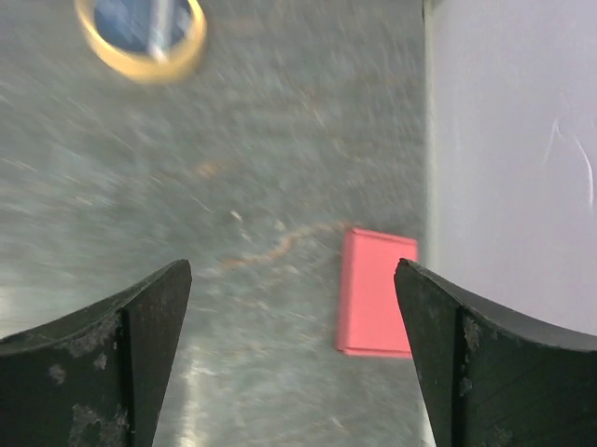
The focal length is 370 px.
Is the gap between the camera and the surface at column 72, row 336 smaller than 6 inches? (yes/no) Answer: yes
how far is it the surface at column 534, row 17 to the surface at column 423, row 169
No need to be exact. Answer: The 3D distance between the surface at column 534, row 17 and the surface at column 423, row 169 comes to 8 inches.
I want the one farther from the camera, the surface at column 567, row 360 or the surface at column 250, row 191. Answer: Of the surface at column 567, row 360 and the surface at column 250, row 191, the one with the larger depth is the surface at column 250, row 191.
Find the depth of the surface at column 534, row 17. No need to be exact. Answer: From the viewpoint of this photo, the surface at column 534, row 17 is 15 inches away.
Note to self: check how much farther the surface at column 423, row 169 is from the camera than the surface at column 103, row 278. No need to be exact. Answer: The depth of the surface at column 423, row 169 exceeds that of the surface at column 103, row 278 by 6 inches.
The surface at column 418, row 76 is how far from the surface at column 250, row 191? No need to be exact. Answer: Straight-line distance, the surface at column 250, row 191 to the surface at column 418, row 76: 12 inches.
